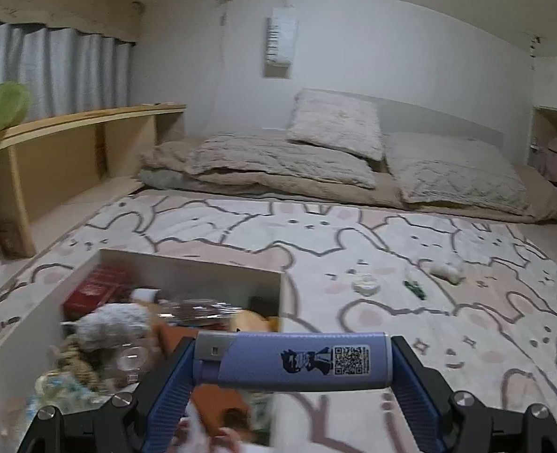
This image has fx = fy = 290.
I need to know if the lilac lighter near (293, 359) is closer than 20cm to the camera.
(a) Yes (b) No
a
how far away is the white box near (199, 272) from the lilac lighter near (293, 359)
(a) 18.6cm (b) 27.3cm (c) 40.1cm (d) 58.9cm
b
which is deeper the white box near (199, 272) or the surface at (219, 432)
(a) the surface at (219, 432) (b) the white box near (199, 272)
b
